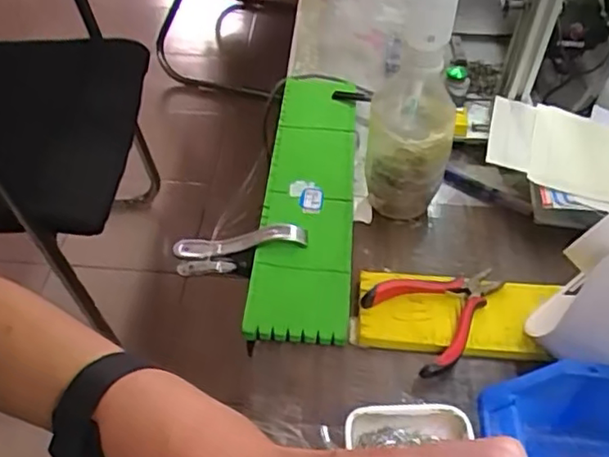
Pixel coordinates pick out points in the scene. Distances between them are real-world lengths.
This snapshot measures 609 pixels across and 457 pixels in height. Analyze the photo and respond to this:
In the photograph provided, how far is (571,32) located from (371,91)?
21.8 cm

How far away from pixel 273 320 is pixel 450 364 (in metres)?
0.14

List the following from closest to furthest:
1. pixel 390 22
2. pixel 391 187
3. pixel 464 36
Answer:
pixel 391 187 → pixel 464 36 → pixel 390 22

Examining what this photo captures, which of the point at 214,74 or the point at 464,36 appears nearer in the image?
the point at 464,36

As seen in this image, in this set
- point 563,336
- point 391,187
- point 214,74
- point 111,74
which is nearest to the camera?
point 563,336

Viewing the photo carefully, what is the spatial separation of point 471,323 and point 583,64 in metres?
0.38

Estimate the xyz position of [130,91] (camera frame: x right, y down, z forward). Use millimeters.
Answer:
(-357, -282, 1276)

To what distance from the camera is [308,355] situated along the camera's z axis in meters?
0.47

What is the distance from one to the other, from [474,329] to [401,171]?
0.15 meters

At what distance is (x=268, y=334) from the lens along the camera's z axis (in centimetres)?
48.0

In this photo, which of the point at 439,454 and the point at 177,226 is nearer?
the point at 439,454

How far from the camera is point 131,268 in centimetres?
150.6

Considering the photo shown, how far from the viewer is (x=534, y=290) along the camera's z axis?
512 millimetres

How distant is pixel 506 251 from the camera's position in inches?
22.14

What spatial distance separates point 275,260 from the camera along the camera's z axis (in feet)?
1.75

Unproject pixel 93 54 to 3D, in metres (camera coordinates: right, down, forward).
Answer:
(-0.439, -0.363, 1.295)

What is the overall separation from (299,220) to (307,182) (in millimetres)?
54

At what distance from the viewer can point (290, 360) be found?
0.47 m

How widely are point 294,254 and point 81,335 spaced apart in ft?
0.73

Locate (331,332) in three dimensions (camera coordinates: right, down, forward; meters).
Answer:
(0.020, 0.080, 0.478)

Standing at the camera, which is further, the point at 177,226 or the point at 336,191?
the point at 177,226

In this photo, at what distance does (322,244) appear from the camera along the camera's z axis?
546 millimetres

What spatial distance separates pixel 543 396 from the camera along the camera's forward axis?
0.40 m
